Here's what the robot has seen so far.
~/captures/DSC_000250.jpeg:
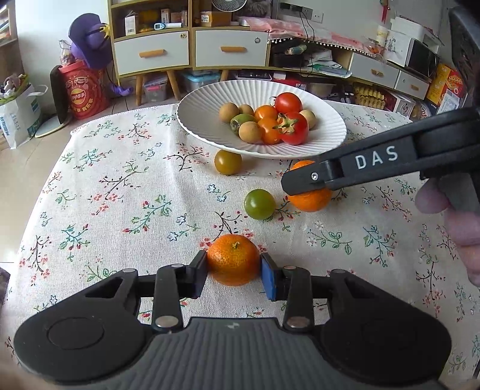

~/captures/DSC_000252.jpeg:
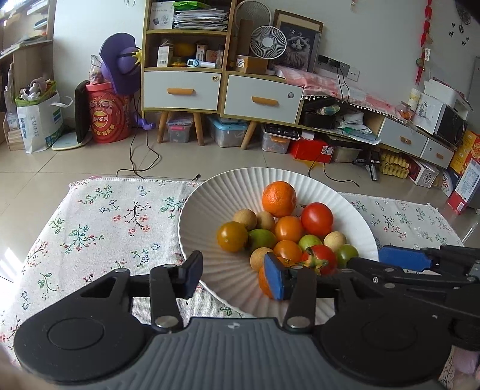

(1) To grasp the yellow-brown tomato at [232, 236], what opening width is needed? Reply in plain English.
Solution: Close to 3 cm.
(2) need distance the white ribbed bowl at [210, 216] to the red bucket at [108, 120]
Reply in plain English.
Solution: Looks like 108 cm.
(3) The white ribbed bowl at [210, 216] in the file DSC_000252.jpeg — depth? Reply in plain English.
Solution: About 23 cm.
